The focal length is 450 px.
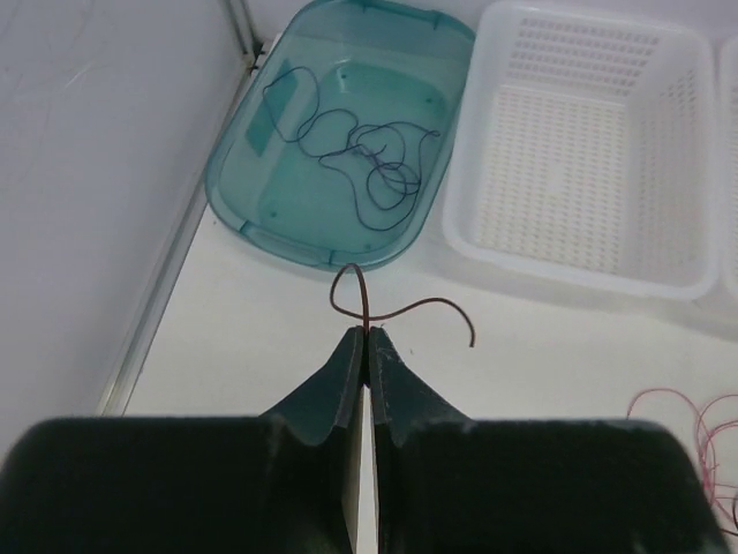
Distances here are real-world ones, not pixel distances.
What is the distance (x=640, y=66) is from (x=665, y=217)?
21.4 cm

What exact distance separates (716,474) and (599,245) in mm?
267

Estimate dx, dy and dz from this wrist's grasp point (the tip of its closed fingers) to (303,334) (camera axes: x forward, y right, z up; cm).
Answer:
(37.2, -7.7, -4.0)

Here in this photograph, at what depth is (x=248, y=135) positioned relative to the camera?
0.54m

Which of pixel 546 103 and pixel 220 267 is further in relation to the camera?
pixel 546 103

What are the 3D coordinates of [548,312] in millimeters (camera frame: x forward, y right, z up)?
(522, 204, -32)

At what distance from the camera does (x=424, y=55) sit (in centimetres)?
60.9

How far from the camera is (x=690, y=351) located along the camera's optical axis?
50.0 centimetres

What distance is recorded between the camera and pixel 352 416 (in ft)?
0.26

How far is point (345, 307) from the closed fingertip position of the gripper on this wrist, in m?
0.38

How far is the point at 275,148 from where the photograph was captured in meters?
0.59

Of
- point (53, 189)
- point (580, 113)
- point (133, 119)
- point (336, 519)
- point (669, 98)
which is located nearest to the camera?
point (336, 519)

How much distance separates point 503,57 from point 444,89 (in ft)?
0.28

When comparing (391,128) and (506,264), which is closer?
(506,264)

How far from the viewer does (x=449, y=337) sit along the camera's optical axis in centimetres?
51.5

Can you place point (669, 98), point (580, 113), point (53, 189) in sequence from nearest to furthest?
1. point (53, 189)
2. point (669, 98)
3. point (580, 113)

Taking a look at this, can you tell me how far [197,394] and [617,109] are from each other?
25.44 inches

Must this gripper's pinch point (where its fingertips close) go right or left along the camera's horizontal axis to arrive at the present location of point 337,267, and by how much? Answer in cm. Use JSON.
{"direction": "left", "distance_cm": 3.4}

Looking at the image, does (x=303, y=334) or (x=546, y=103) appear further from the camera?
(x=546, y=103)

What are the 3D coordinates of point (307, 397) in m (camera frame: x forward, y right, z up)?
(0.086, -0.012, -0.021)

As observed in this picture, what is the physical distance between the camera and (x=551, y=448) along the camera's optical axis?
3.1 centimetres

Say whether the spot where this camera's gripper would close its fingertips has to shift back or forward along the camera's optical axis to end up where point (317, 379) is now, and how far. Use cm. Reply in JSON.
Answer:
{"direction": "back", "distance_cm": 5.2}

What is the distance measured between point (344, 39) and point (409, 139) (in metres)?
0.17

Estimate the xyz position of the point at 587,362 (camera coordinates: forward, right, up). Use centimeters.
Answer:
(50.0, 23.9, -8.7)

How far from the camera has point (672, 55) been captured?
542 mm

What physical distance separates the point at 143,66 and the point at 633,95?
60.7 cm

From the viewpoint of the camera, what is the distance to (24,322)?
1.357 ft
